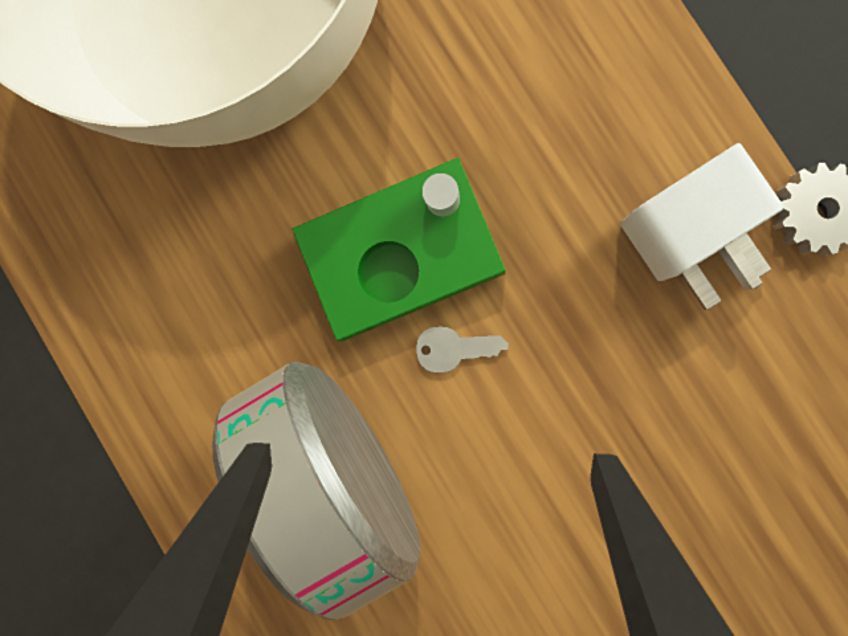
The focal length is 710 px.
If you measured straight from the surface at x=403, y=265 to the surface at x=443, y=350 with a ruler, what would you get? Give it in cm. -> 3.8
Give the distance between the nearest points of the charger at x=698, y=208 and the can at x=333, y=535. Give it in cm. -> 12.7
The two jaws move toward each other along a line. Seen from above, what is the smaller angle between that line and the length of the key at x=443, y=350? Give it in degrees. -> 5
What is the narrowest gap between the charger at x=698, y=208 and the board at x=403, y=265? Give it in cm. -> 4.9
